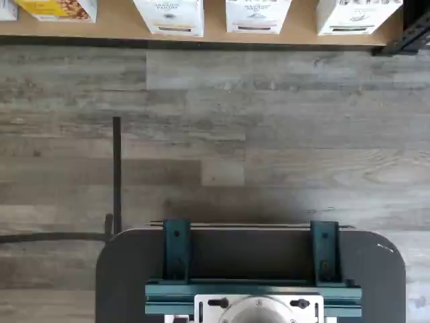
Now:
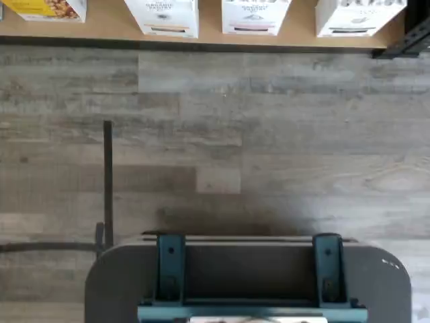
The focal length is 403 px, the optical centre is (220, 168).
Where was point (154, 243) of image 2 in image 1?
[161, 228]
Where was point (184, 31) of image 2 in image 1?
[190, 30]
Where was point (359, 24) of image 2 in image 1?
[358, 22]
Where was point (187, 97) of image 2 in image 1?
[193, 93]
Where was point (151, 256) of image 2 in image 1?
[158, 239]
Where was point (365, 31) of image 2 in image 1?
[365, 29]
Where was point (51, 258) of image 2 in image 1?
[62, 248]
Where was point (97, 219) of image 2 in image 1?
[107, 210]
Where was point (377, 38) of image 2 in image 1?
[377, 36]
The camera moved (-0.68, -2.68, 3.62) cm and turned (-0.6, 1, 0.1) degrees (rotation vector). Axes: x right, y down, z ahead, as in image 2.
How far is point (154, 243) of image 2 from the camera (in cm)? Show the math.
Match in image 1: (161, 228)
Lens distortion: small
Without the rotation = (161, 228) rotated by (0.6, -1, -0.1) degrees = (154, 224)
Parallax in y = 224 − 243 = -19 px
Pixels from centre = 224 − 168 = 56 px
Depth = (focal length × move down − pixels from centre × move ahead) ÷ parallax = (403 × (-2.68) − 56 × 3.62) ÷ (-19) = (-1080.04 − 202.72) ÷ (-19) = -1282.76 ÷ (-19) = 67.5 cm
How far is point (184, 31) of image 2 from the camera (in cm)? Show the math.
Match in image 1: (190, 30)
Lens distortion: small
Without the rotation = (190, 30) rotated by (0.6, -1, -0.1) degrees = (183, 25)
Parallax in y = 25 − 31 = -6 px, too small to triangulate
Depth ≈ 84.9 cm
